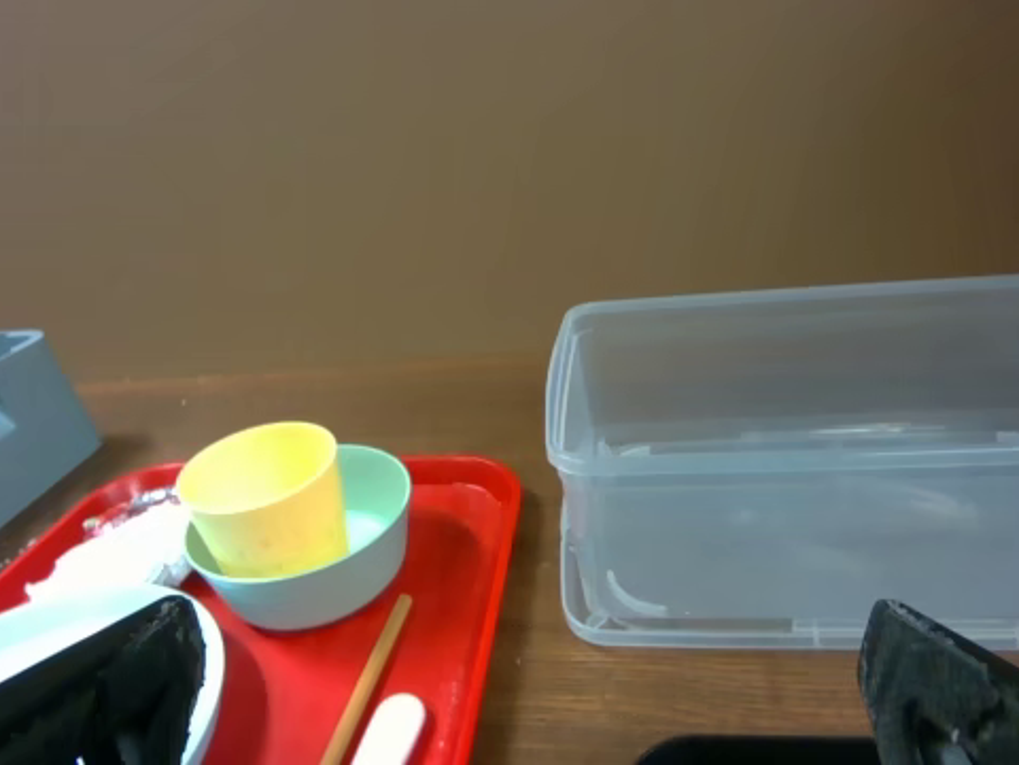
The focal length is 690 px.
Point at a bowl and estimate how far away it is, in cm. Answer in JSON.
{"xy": [298, 602], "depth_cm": 32.5}
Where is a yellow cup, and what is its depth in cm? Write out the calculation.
Position in the image: (279, 502)
Endpoints: (190, 510), (339, 491)
Apparent span = √((339 - 190)² + (510 - 491)²) = 150 px
Physical span ≈ 6.5 cm
Depth = focal length × physical span / apparent span = 690 × 6.5 / 150 = 29.9 cm
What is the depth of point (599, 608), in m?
0.333
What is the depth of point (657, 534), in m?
0.303
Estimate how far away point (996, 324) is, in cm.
40.5
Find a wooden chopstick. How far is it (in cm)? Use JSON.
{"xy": [383, 647], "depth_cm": 32.7}
